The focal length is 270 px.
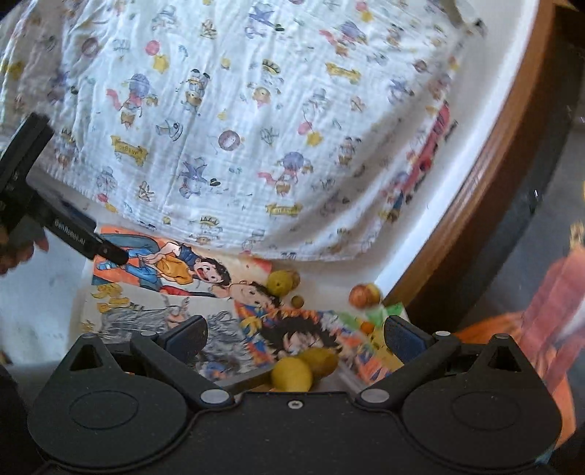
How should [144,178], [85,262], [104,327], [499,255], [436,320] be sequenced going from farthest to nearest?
[436,320] > [499,255] > [144,178] > [85,262] > [104,327]

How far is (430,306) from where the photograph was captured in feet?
2.617

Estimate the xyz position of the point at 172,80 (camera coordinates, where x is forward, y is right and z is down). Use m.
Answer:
(0.330, -0.191, -0.266)

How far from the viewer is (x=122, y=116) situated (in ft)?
1.074

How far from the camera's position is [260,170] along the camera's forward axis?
46.3cm

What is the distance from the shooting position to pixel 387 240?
75.2 cm

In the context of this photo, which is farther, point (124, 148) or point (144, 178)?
point (144, 178)

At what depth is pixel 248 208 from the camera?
1.624 feet

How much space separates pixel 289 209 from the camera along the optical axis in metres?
0.526

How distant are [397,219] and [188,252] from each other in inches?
21.37

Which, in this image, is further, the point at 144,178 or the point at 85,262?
the point at 144,178

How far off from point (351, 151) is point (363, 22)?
0.912ft

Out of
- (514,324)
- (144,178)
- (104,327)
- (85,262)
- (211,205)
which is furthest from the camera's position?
(514,324)

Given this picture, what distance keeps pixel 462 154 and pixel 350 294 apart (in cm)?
53.1

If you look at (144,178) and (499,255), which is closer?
(144,178)

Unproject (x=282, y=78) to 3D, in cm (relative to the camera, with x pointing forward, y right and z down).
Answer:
(38.9, -2.1, -29.1)

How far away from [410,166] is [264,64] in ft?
1.339

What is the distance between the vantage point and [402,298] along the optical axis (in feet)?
2.429

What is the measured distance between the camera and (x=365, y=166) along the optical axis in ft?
1.842

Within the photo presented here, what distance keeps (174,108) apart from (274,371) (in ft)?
1.380

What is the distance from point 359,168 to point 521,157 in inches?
23.23

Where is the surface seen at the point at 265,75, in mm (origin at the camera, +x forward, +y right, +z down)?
(377, -49, -289)

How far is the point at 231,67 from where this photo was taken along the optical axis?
0.352 meters
